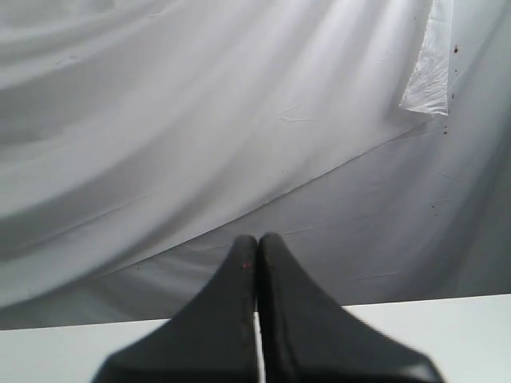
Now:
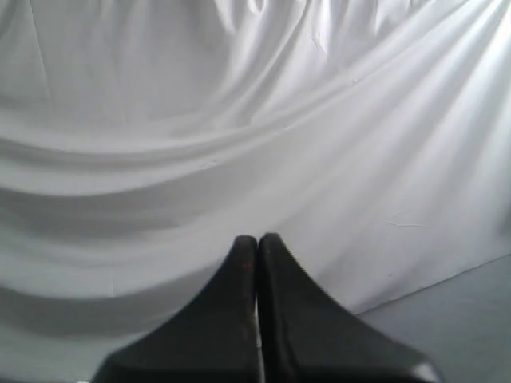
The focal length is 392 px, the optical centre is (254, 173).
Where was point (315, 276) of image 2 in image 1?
[210, 179]
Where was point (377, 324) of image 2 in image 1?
[272, 217]
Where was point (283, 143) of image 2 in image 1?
[159, 31]
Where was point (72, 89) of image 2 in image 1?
out of view
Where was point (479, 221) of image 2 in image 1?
[365, 110]
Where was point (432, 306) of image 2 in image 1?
[321, 195]
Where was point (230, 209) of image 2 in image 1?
[104, 115]
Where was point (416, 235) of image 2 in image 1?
[307, 129]
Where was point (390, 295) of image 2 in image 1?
[284, 189]
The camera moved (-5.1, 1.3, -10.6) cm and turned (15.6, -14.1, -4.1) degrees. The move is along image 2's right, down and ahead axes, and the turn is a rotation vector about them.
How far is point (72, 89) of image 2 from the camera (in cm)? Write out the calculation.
Match in image 1: out of view, so can't triangulate
Depth by eye ≈ 115.3 cm
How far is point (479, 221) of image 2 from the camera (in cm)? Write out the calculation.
Match in image 1: (365, 110)
Lens distortion: small
With the camera's turn undone = (365, 110) rotated by (-15.6, 14.1, 4.1) degrees = (480, 230)
Parallax in y = 230 - 221 = 9 px, too small to triangulate
Depth by eye ≈ 114.8 cm
